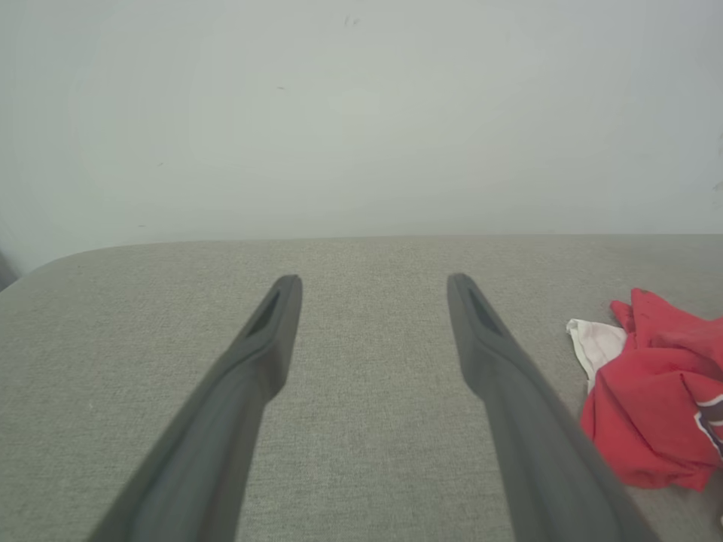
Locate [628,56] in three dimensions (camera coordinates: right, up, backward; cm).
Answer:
(43.2, 34.9, -54.3)

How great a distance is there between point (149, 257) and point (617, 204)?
79.7 cm

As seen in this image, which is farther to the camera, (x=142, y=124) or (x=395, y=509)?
(x=142, y=124)

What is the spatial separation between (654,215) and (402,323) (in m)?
0.698

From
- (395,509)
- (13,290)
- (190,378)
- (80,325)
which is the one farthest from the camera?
(13,290)

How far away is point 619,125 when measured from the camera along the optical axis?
1.971 feet

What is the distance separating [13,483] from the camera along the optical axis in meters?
0.215

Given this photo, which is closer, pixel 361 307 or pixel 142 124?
pixel 361 307

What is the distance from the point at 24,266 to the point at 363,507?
0.824 m

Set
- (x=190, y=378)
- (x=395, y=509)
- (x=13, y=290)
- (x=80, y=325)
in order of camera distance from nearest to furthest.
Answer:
(x=395, y=509) → (x=190, y=378) → (x=80, y=325) → (x=13, y=290)

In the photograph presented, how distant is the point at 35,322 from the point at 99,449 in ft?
0.607

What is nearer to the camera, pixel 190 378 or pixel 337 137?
pixel 190 378

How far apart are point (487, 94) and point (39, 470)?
66.2cm

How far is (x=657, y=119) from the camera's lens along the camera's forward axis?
0.596 m

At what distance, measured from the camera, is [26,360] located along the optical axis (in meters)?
0.300

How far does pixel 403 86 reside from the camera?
0.562 metres

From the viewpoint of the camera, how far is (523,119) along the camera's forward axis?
59.2 centimetres

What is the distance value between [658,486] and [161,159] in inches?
28.34

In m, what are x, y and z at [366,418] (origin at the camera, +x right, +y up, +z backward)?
(0.003, -0.097, -0.245)

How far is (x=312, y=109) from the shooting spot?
578 mm

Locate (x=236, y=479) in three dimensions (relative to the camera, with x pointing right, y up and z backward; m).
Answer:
(-0.022, -0.037, -0.067)

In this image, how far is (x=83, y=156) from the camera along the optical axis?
60.6 cm

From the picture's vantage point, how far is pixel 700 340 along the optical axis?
0.195 m
